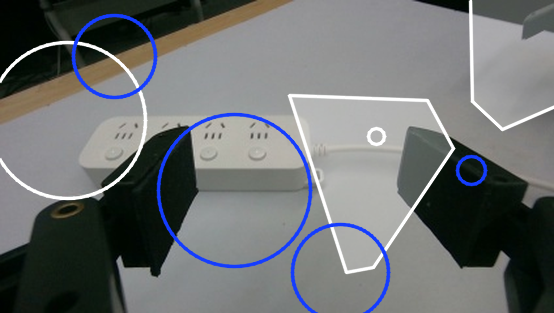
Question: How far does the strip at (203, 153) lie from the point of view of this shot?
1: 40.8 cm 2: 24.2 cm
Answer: 2

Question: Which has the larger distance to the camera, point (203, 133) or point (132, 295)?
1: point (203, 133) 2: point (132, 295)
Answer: 1

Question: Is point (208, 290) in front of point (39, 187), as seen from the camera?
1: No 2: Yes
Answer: 2

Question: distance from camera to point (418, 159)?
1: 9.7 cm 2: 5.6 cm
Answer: 1

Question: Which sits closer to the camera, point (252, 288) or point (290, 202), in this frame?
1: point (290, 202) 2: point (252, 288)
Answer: 2

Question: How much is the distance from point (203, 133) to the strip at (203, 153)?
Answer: 2.7 cm

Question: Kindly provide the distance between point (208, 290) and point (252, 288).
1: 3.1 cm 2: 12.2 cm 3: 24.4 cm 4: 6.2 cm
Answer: 1

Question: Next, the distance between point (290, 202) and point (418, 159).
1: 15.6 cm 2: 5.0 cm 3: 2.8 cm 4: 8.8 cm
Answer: 1

